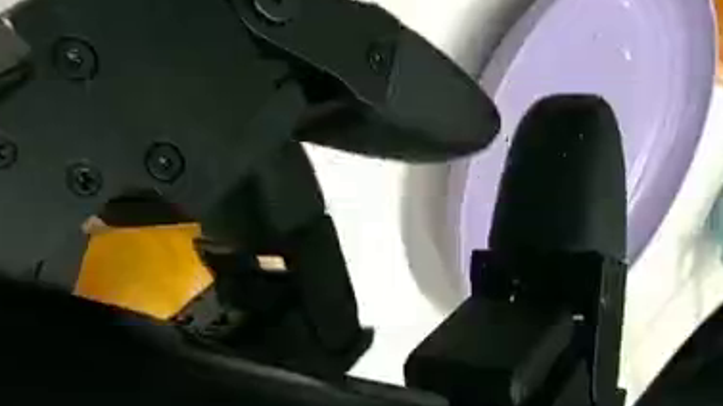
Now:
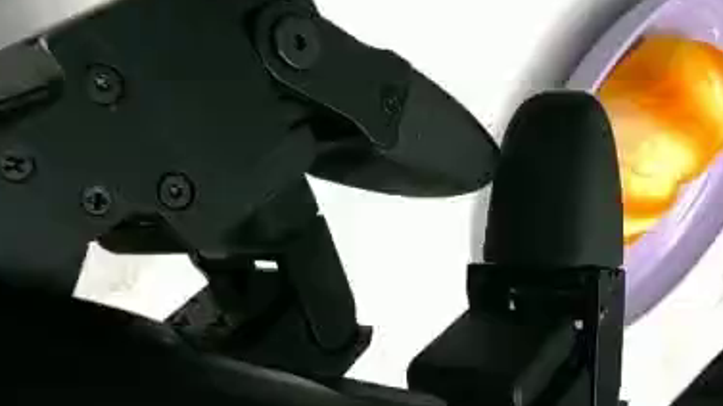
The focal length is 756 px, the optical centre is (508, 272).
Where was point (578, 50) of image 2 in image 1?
[493, 34]
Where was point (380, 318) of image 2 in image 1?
hidden
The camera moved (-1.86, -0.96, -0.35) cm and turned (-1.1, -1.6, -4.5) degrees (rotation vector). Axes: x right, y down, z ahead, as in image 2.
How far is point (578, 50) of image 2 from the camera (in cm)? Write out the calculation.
Match in image 1: (493, 34)
Lens distortion: small
Without the rotation = (493, 34) rotated by (1.1, 1.6, 4.5) degrees = (533, 18)
Parallax in x = 533 - 578 = -45 px
Pixels from centre = 533 - 508 = 25 px
Depth = (focal length × move right - pixels from centre × move ahead) / parallax = (756 × (-1.86) - 25 × (-0.35)) / (-45) = (-1406.16 - (-8.75)) / (-45) = -1397.41 / (-45) = 31.1 cm
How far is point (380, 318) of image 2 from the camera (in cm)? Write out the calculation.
Match in image 1: hidden, so can't triangulate
Depth by eye ≈ 30.8 cm
